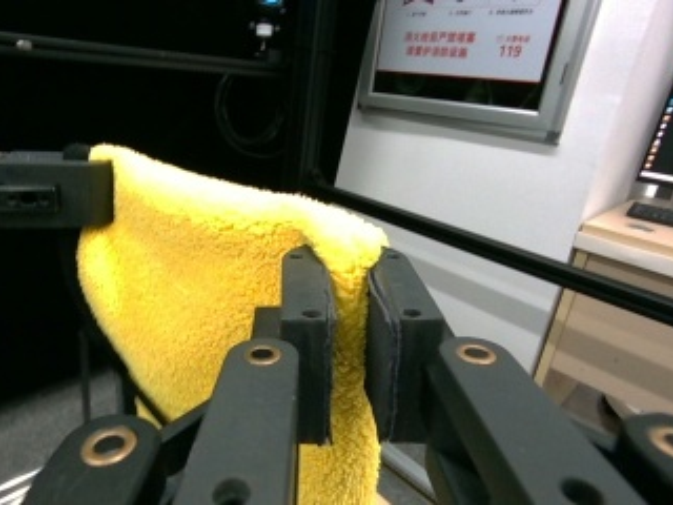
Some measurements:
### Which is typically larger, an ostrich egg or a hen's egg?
An ostrich egg

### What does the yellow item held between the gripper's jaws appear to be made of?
It appears to be made of a soft, fluffy fabric.

### depth of the towel seen at (200, 274)
15 cm

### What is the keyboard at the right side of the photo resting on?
The keyboard is resting on a light-coloured desk.

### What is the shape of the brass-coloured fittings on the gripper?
Round, ring-like

### Can you tell how far point (360, 175) is from the camera?
160 cm

### What's the camera's distance to point (270, 135)?
135 cm

